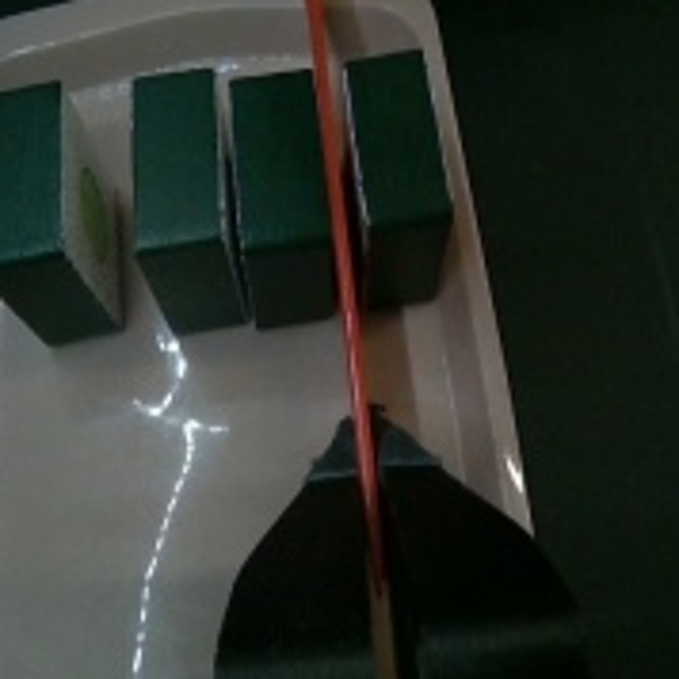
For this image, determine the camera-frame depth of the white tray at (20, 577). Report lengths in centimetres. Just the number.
15.4
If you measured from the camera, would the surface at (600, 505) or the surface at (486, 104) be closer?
surface at (600, 505)
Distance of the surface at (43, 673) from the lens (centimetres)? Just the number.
14.8
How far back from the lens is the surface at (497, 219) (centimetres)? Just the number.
17.3
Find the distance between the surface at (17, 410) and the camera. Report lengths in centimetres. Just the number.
16.4
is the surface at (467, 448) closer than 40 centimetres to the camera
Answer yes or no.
Yes
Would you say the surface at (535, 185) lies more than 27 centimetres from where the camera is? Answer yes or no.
No
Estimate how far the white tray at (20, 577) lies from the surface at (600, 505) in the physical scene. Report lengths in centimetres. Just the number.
15.2
